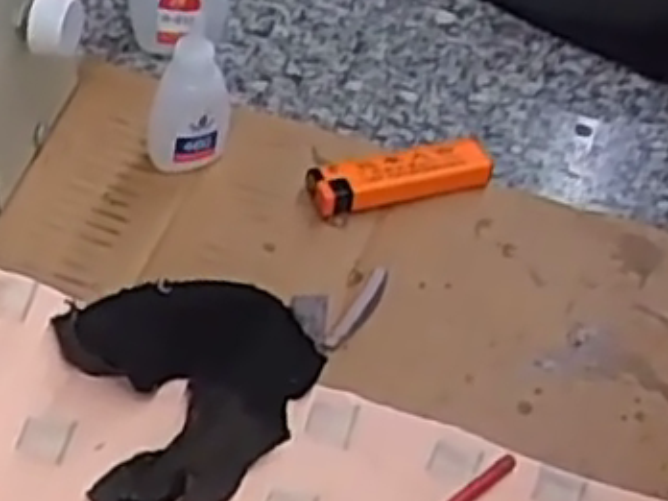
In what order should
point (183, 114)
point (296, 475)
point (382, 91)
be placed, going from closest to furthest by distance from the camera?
1. point (296, 475)
2. point (183, 114)
3. point (382, 91)

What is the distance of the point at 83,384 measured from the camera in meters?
0.436

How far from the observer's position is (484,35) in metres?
0.593

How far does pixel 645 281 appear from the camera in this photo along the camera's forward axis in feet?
1.628

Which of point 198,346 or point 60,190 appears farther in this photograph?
point 60,190

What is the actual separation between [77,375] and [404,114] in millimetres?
204

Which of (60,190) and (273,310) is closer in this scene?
(273,310)

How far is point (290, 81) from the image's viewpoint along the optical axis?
22.19 inches

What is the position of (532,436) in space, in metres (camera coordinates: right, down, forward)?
(0.073, 0.069, 0.444)

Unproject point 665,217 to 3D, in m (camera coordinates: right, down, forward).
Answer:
(0.145, -0.014, 0.528)

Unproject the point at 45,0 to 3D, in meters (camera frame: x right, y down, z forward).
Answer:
(-0.107, -0.092, 0.446)

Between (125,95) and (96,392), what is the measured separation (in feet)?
0.531

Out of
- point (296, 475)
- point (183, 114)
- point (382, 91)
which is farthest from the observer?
point (382, 91)

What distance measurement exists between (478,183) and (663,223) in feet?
0.274

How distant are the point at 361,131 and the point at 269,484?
0.187 metres

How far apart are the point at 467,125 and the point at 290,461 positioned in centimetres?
20.1

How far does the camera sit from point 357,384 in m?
0.449

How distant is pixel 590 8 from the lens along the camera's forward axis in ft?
1.904

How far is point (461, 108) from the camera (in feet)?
1.847

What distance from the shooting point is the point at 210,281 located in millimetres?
464

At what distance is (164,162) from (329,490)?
0.548ft

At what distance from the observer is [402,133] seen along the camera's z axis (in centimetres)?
54.9
